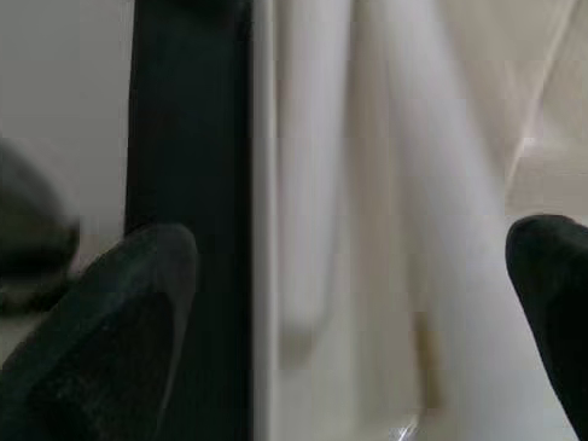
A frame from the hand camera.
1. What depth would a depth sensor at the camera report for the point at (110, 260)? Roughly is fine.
Approximately 0.08 metres
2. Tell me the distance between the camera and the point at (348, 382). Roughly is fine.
Approximately 0.19 metres
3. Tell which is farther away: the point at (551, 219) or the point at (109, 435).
The point at (551, 219)
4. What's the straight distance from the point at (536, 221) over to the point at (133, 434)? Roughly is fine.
Approximately 0.08 metres
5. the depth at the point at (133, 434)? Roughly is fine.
Approximately 0.07 metres
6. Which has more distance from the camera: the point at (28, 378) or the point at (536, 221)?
The point at (536, 221)
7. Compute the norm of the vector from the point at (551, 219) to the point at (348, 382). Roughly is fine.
Approximately 0.12 metres
